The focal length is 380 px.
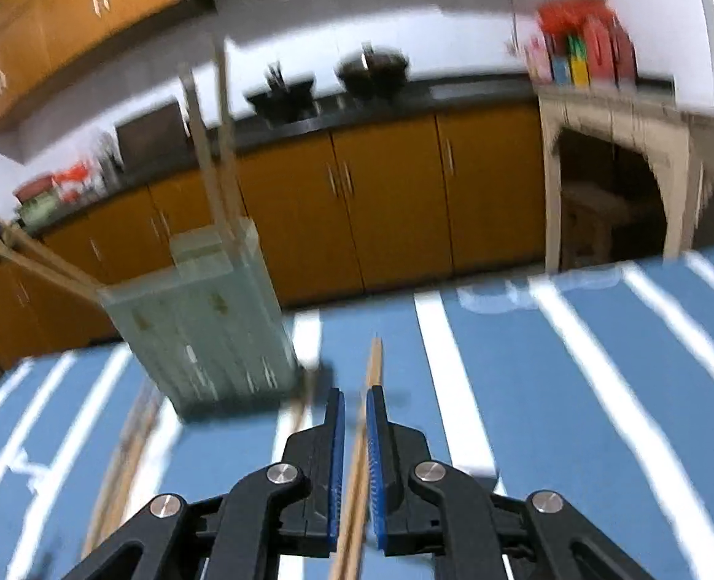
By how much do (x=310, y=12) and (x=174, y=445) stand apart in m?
1.910

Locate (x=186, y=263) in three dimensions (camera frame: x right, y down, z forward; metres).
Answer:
(-0.145, -0.023, 0.300)

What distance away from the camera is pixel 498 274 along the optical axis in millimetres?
1567

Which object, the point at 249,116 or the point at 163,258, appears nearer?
the point at 163,258

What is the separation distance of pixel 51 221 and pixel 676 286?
2171 mm

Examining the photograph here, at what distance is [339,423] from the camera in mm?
103

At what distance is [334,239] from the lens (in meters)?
1.485

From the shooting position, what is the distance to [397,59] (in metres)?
1.315

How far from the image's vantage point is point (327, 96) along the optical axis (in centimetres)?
168.6

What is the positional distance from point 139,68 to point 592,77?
2.304 meters

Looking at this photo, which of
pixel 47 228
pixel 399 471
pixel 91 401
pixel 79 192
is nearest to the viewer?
pixel 399 471

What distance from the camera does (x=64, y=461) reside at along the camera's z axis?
0.282m

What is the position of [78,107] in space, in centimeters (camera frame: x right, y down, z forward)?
(-165.2, -110.8, 161.0)

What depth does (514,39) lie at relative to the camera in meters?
1.517

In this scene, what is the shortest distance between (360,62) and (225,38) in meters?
0.785

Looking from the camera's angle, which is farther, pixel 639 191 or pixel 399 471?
pixel 639 191

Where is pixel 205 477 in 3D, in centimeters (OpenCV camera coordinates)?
(-12.2, 14.9, 26.0)

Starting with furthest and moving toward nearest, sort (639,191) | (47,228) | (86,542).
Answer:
(47,228) → (639,191) → (86,542)

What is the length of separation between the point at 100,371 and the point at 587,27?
2070mm

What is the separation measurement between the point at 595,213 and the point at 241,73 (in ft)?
5.540

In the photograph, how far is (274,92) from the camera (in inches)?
52.62

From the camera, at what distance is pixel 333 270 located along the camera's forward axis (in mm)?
1557

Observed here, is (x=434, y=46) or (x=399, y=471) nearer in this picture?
(x=399, y=471)
